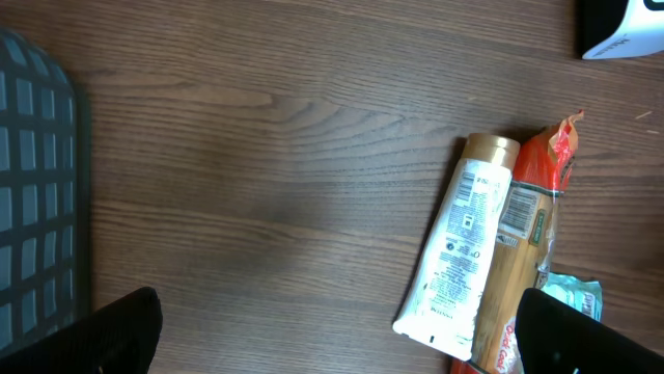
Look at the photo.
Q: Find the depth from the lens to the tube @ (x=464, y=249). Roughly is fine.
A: 32 cm.
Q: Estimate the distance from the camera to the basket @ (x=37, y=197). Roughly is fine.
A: 23 cm.
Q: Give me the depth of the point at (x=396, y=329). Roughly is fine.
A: 35 cm.
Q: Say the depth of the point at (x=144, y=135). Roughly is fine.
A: 32 cm.
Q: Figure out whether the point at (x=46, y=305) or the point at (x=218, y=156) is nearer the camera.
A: The point at (x=46, y=305).
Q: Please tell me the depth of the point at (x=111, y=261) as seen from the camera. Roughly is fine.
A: 32 cm.
